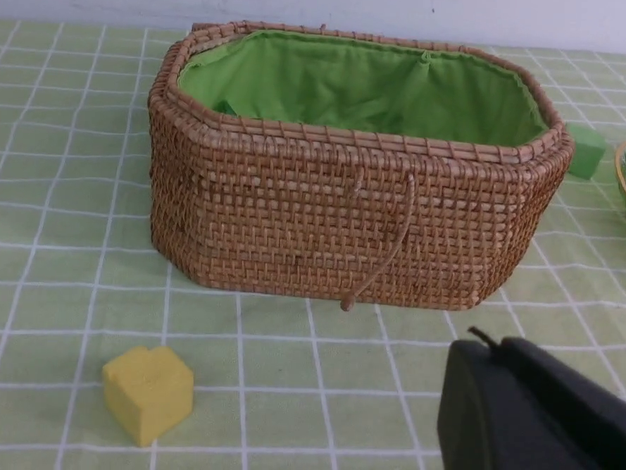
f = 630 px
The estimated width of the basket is 257mm.
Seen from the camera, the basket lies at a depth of 394mm.
